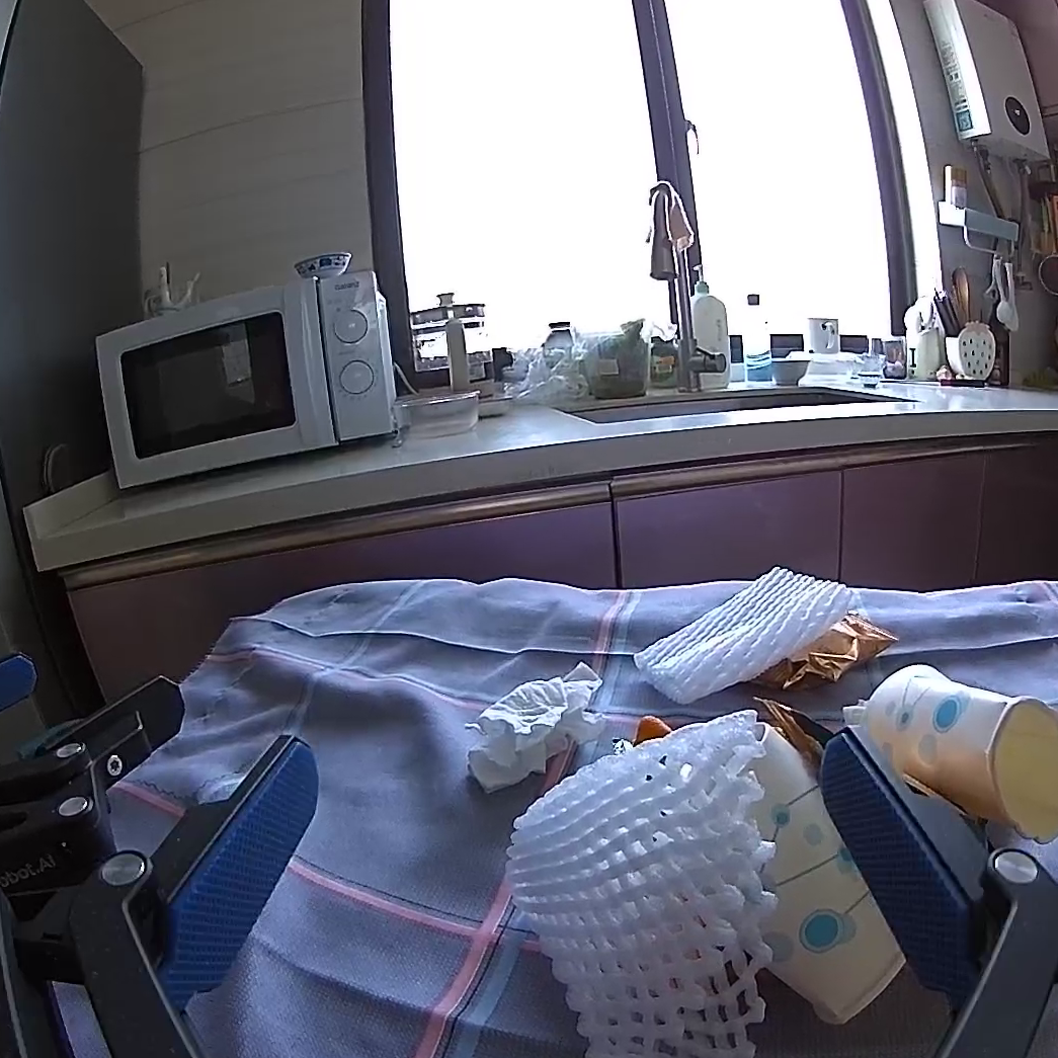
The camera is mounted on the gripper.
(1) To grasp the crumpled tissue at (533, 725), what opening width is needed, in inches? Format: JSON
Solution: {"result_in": 1.4}
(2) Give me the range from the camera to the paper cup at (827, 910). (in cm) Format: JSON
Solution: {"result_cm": 13.7}
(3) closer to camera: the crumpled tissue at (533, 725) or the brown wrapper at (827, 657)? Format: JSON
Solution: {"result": "crumpled tissue"}
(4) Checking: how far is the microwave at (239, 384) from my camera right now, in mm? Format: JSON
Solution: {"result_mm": 750}
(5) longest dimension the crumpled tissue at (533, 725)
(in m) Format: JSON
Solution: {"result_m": 0.076}
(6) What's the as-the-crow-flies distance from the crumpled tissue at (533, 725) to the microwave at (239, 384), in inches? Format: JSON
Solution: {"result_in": 28.9}
